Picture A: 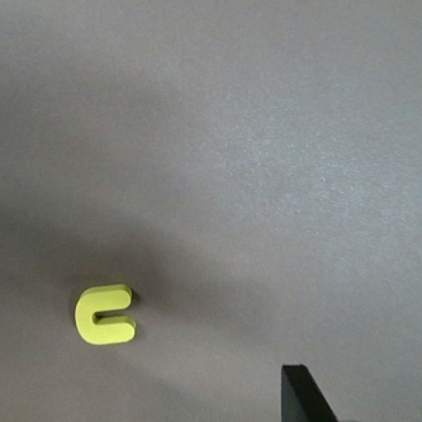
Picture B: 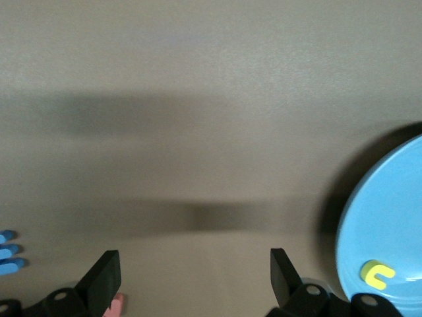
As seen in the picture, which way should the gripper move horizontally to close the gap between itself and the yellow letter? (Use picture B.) right
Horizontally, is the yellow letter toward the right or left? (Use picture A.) left
